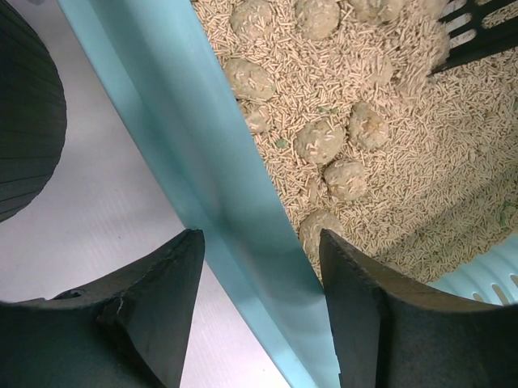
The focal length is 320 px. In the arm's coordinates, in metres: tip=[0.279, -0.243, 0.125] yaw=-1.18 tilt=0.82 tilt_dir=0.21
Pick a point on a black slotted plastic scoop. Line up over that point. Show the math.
Black slotted plastic scoop: pixel (495, 40)
Where the gripper would land: (259, 235)
Offset right in the picture ≈ 0.169 m
Offset up in the picture ≈ 0.119 m
Picture right, in the arm's axes = (cos(yaw), sin(yaw)) = (cos(-1.18), sin(-1.18)) = (0.381, -0.925)
Picture up, in the arm's axes = (-sin(yaw), cos(yaw)) = (0.925, 0.381)
Move = offset right · picture right + offset up · picture up = 0.169 · (0.381, -0.925) + 0.119 · (0.925, 0.381) = (0.174, -0.111) m
Target = tip + move = (0.279, -0.243) + (0.174, -0.111) = (0.453, -0.354) m
Distance to move = √(0.174² + (-0.111)²) = 0.206 m
Lined up before moving (within 0.02 m)? 0.206 ≥ 0.02, so no
